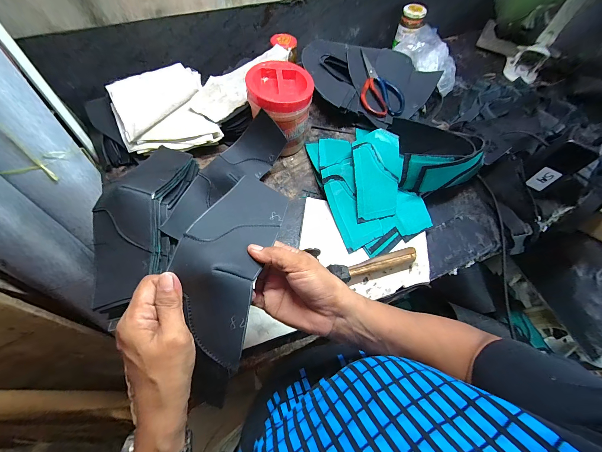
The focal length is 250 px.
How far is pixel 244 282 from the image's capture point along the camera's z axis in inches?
9.49

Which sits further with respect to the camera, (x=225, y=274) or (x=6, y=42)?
(x=6, y=42)

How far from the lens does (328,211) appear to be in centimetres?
47.2

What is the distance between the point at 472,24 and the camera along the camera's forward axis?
2.544 ft

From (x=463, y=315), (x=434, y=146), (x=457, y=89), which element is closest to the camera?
(x=434, y=146)

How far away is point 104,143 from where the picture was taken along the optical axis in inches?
20.54

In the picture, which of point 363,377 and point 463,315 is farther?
point 463,315

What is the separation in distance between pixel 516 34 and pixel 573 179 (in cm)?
58.6

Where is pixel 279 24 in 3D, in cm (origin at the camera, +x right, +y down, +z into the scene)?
(-5.2, -48.8, 61.8)

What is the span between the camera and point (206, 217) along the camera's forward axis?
0.926 ft

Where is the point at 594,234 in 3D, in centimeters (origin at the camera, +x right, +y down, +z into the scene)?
(78.0, 2.3, 67.8)

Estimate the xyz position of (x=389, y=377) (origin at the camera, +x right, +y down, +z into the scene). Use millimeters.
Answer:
(75, 128, 216)

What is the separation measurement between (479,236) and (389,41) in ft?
2.033

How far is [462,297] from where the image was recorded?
80.5 centimetres

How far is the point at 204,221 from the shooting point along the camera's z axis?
10.89 inches

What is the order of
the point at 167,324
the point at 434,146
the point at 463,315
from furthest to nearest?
1. the point at 463,315
2. the point at 434,146
3. the point at 167,324

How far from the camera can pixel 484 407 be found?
0.172 m

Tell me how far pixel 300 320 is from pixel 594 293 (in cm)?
83.3

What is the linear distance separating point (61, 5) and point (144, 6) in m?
0.136

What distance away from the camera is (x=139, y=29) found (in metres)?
0.532

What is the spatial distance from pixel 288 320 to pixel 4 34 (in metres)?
0.616

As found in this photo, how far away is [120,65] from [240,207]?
1.754 feet

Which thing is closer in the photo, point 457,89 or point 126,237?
point 126,237
